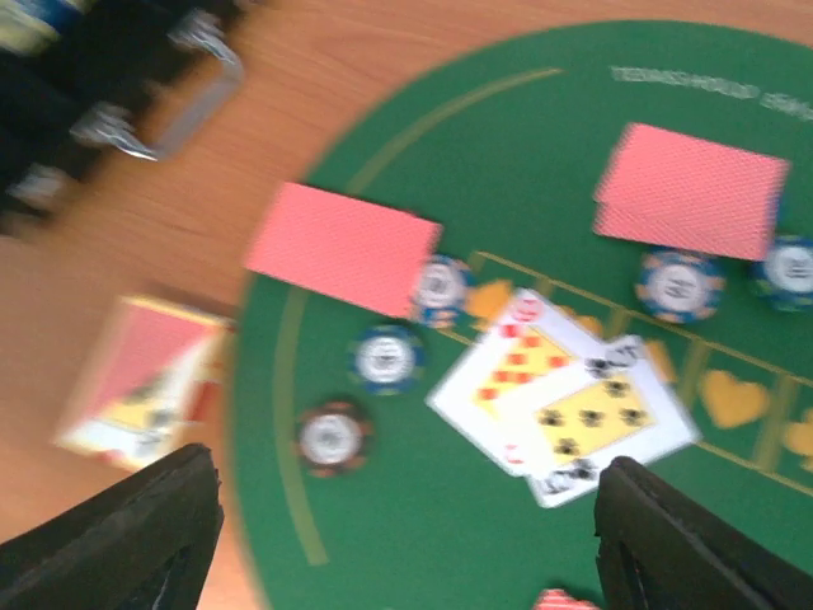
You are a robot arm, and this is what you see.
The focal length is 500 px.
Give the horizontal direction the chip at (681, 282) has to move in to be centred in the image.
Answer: left
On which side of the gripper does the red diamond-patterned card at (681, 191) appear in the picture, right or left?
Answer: right
